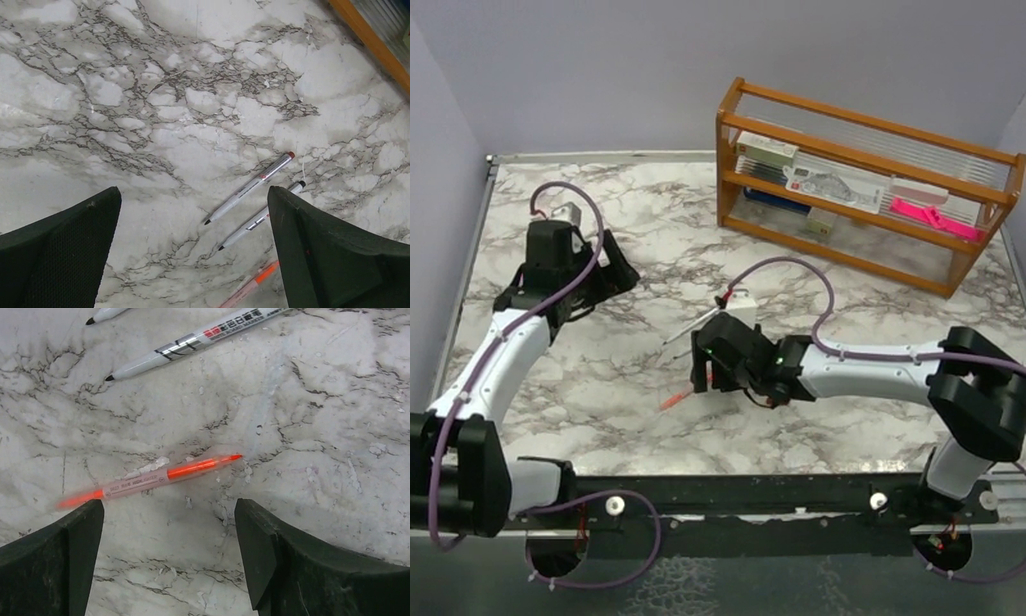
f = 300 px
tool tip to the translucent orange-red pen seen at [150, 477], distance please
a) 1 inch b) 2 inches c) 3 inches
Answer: b) 2 inches
